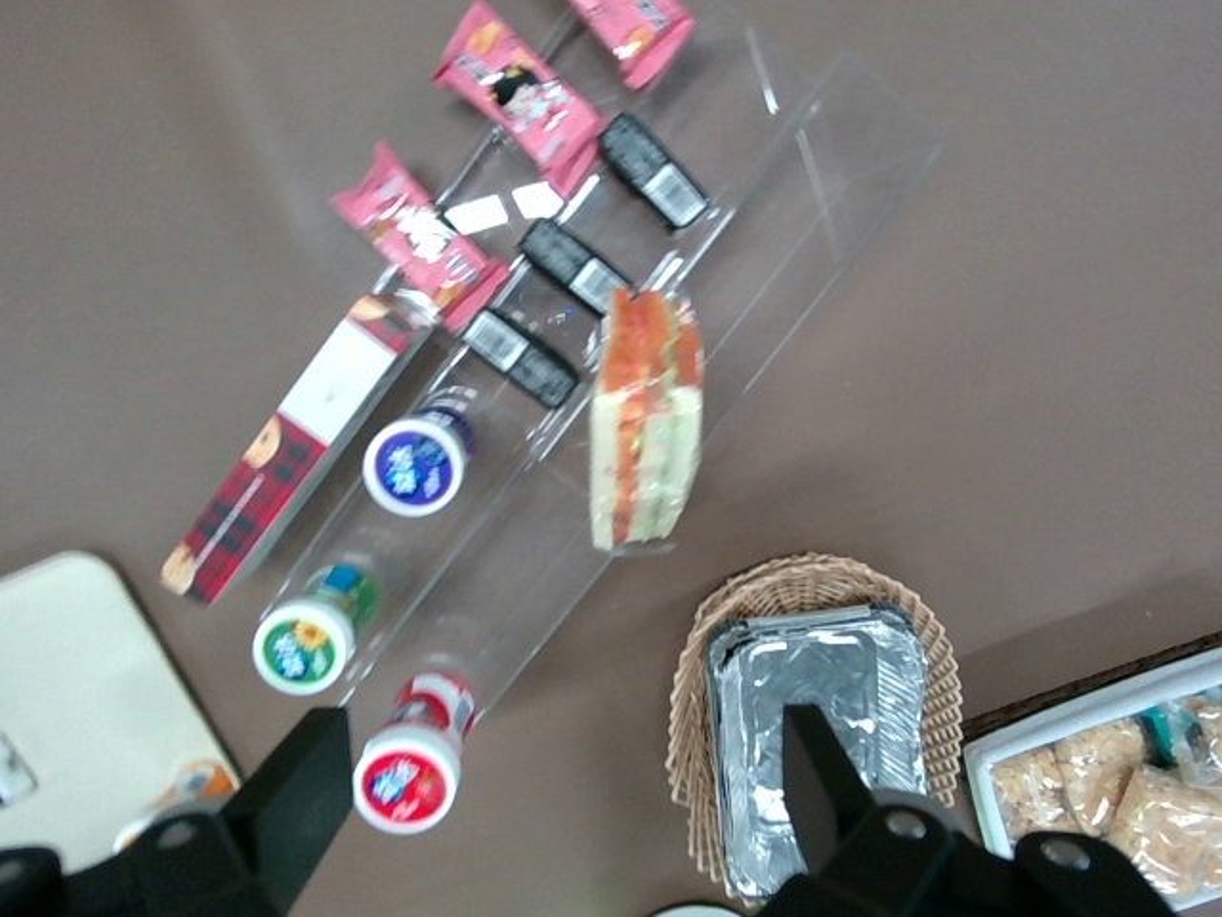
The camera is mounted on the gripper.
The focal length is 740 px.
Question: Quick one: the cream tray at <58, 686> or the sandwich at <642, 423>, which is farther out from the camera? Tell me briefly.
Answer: Probably the cream tray.

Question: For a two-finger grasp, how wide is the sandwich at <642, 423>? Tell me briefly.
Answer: The sandwich at <642, 423>: about 5.1 cm.

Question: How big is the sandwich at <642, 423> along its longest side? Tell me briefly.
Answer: Around 14.5 cm, longest side.

